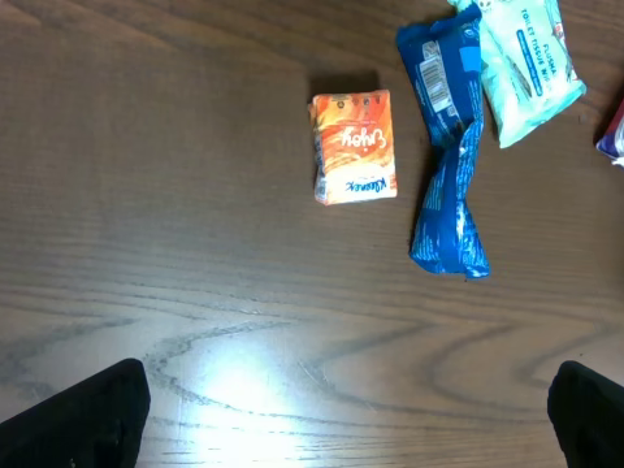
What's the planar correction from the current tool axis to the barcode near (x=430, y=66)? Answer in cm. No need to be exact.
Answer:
6cm to the right, then 5cm up.
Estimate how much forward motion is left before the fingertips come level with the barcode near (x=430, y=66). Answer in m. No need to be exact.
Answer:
About 0.24m.
